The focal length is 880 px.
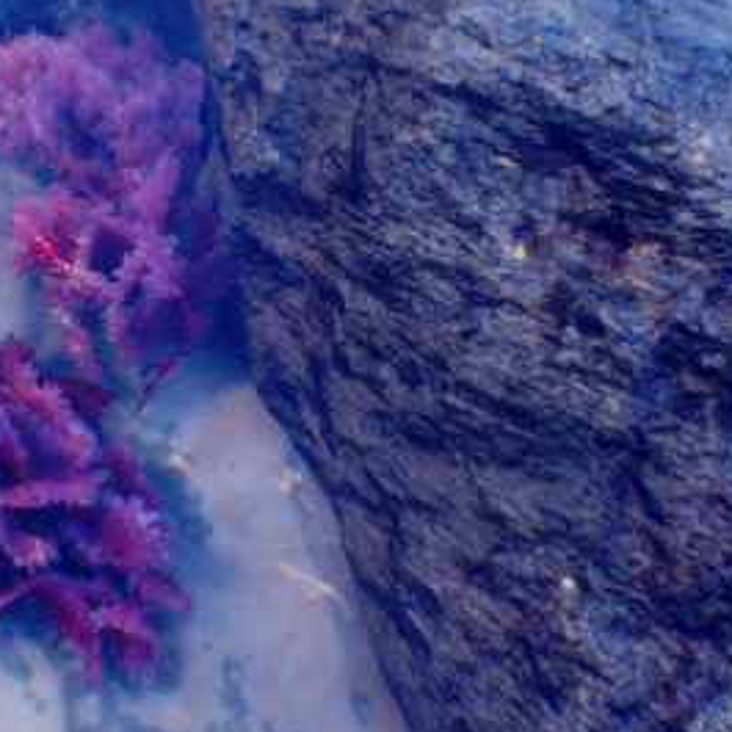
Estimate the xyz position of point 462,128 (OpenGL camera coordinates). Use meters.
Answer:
(0.42, 1.08, -3.87)

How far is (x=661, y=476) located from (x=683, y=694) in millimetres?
919

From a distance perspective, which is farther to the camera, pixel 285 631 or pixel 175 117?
pixel 175 117

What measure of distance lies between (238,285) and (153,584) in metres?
1.89

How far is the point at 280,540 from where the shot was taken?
16.9ft

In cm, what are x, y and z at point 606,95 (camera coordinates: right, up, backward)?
(101, 117, -369)

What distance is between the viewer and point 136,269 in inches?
197

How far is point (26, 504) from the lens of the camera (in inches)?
161

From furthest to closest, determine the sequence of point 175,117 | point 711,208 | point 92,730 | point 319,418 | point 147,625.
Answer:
point 175,117 → point 319,418 → point 147,625 → point 92,730 → point 711,208

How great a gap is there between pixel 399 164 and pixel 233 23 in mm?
1572

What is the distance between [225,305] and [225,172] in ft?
2.81

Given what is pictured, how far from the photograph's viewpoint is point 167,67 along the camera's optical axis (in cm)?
613

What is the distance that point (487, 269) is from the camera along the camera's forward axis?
12.7ft

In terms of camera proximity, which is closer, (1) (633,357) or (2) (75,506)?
(1) (633,357)

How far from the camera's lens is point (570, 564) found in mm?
4080

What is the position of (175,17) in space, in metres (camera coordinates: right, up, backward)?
(-1.39, 2.54, -6.08)

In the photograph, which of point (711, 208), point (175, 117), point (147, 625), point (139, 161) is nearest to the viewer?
point (711, 208)

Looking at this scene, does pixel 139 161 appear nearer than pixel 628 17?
No

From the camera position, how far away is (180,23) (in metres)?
6.12

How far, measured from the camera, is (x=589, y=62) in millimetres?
3705

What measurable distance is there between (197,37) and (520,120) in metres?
3.05

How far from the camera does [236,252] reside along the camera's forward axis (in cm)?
534

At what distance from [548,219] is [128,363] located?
2662 mm
